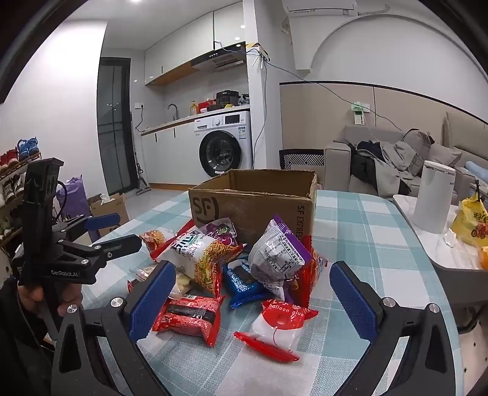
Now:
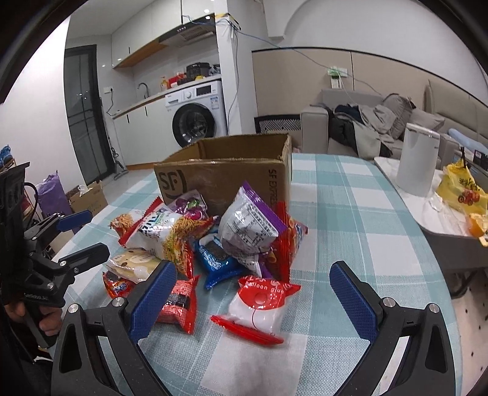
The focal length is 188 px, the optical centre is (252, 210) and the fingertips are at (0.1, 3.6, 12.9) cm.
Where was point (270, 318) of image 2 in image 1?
[290, 337]
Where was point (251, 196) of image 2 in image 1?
[282, 228]
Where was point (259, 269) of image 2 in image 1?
[283, 294]
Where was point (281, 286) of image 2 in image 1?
[302, 310]
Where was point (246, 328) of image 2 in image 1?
[266, 345]
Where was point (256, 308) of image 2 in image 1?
[278, 327]
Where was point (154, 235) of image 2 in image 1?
[188, 254]
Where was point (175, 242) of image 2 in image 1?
[207, 262]
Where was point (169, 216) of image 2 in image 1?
[203, 239]
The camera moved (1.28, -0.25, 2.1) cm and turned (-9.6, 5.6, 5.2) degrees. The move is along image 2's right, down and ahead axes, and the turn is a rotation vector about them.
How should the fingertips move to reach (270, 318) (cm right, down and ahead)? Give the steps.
Match in image 1: (290, 337)
Lens distortion: too large to triangulate
Depth ≈ 12.8 cm
Right of the camera ≈ 1.5 cm
Down from the camera ≈ 8.4 cm
From the fingertips = (right, down, depth) - fingertips = (1.5, 8.4, 12.8) - (0.1, 3.6, 12.9) = (1.4, 4.8, -0.1) cm
Is that point where the fingertips would close? no
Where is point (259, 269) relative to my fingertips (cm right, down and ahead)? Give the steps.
Match in image 1: (283, 294)
Lens distortion: too large to triangulate
Depth ≈ 16.2 cm
Right of the camera ≈ 0.6 cm
Down from the camera ≈ 5.3 cm
From the fingertips = (right, down, depth) - fingertips = (0.6, 5.3, 16.2) - (0.1, 3.6, 12.9) = (0.5, 1.7, 3.3) cm
Is that point where the fingertips would close? no
